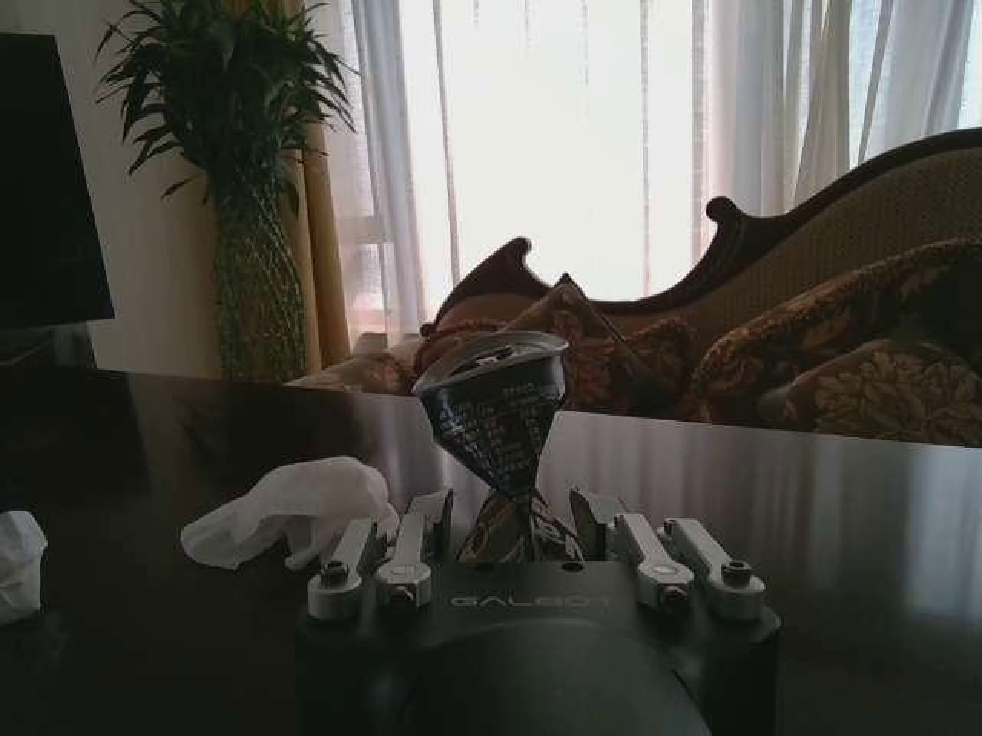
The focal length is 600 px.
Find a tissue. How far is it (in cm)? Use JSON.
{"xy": [290, 508], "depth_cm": 25.3}
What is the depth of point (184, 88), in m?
1.80
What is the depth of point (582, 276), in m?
2.28
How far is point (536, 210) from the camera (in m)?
2.31
